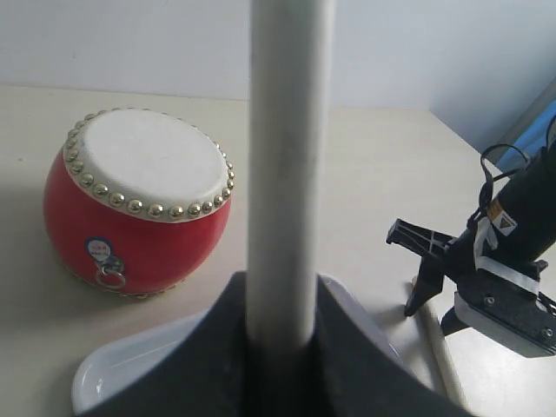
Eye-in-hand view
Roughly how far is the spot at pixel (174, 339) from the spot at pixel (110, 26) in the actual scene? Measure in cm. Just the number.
36.8
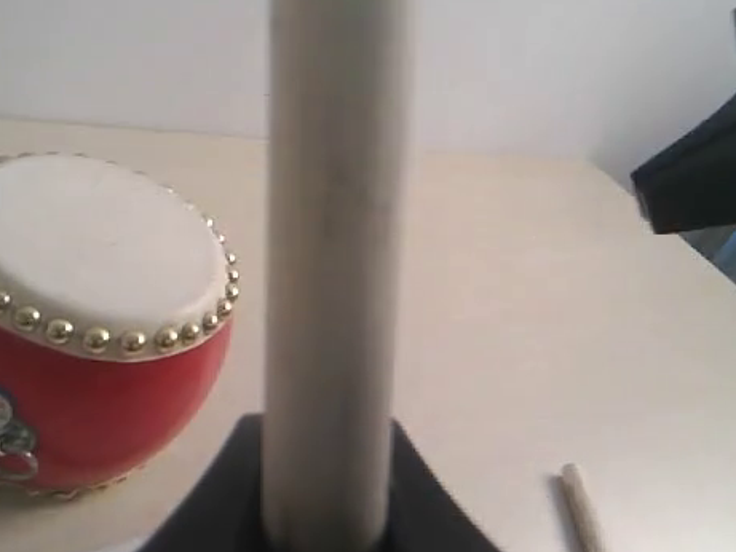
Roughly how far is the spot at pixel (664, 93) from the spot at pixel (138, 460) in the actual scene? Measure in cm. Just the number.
91.3
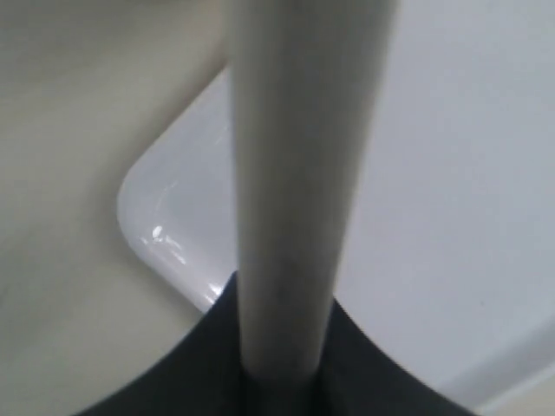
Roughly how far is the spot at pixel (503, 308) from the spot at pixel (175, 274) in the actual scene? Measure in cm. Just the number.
15.0
